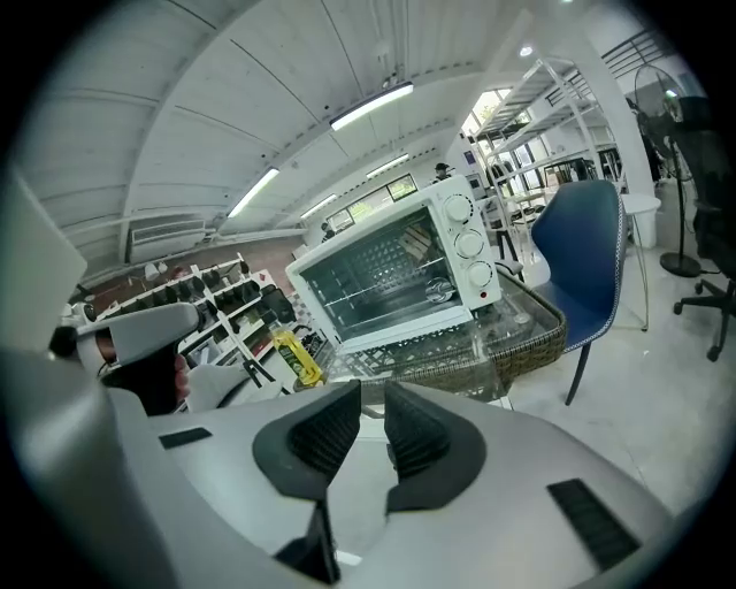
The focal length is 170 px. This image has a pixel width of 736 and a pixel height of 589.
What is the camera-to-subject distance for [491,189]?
439.1 centimetres

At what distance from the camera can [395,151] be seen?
11.371ft

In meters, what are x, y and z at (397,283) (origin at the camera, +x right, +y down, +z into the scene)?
(0.091, -0.038, 0.598)

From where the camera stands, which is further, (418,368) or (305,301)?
(305,301)

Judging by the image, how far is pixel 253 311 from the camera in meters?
2.867

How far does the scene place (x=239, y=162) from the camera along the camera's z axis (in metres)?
1.802

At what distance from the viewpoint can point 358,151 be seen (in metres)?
3.240

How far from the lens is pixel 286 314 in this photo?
3226mm

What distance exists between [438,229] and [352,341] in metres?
0.330

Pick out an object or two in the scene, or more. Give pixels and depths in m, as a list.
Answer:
- oven [396,276]: 0.591 m
- yellow oil bottle [298,357]: 0.380 m

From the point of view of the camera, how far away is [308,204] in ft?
13.670

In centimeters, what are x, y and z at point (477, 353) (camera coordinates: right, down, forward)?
(17.6, 9.8, 25.2)

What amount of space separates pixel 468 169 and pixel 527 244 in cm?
343.6

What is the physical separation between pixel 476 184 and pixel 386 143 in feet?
8.011

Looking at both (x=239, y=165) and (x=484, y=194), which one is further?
(x=484, y=194)

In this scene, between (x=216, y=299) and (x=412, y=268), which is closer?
(x=412, y=268)

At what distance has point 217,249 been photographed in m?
2.943

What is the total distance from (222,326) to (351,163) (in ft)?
14.332
